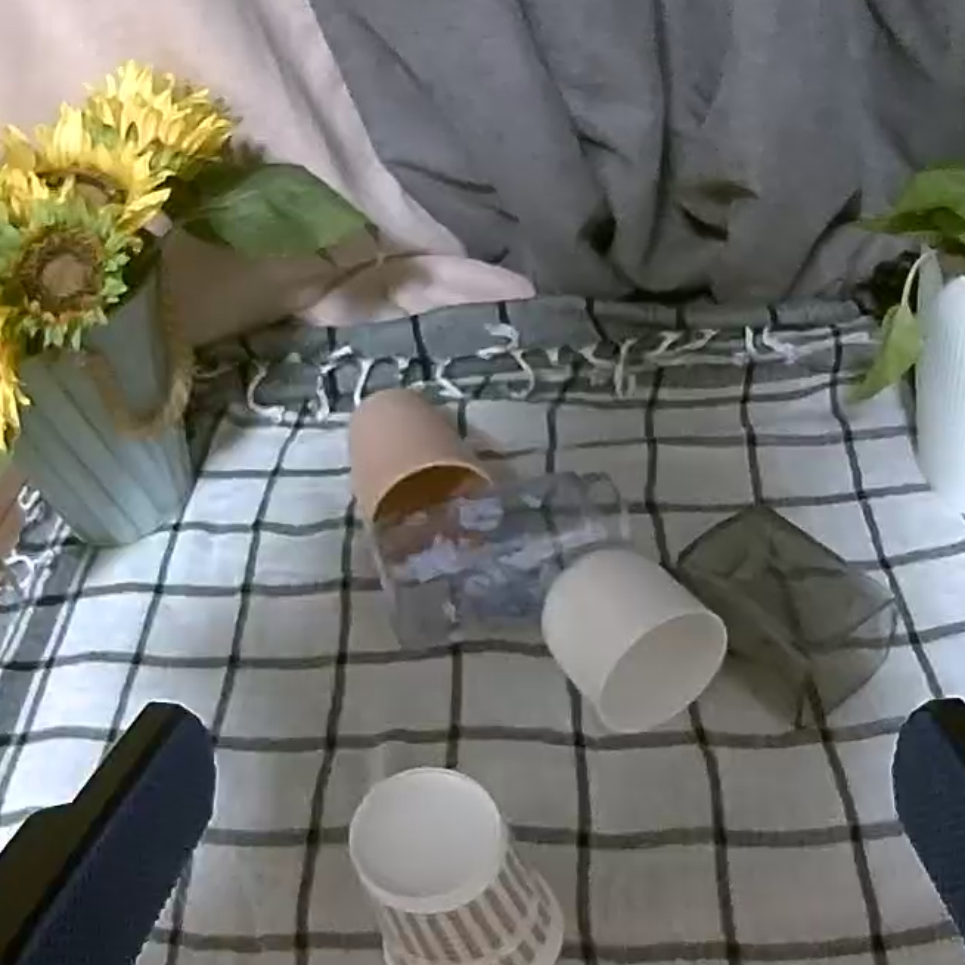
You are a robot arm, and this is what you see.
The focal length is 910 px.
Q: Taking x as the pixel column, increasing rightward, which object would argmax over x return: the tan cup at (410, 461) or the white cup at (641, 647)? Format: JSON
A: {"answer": "the white cup"}
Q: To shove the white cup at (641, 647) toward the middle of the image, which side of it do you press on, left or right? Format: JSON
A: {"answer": "right"}
